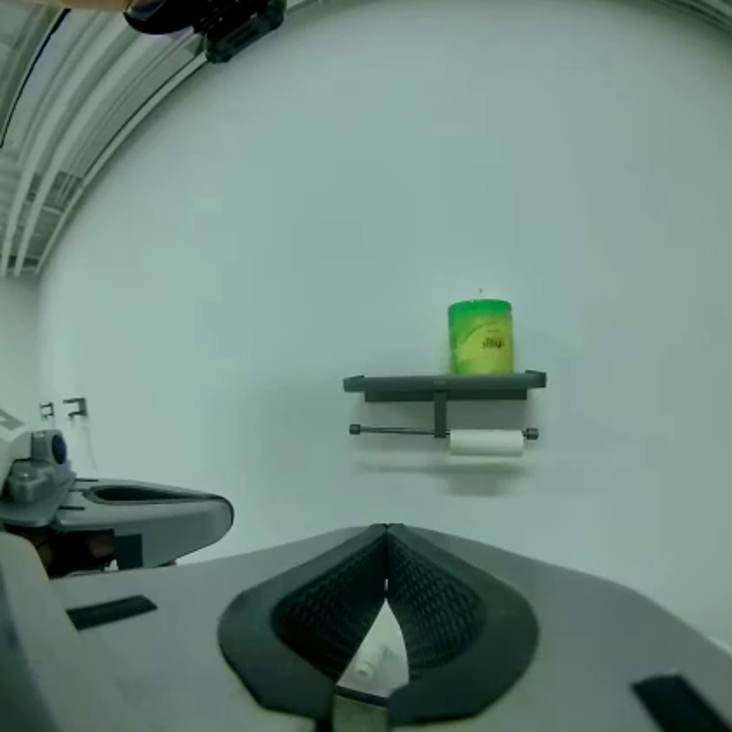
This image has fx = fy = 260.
the green roll measured width ... 3.6 in.
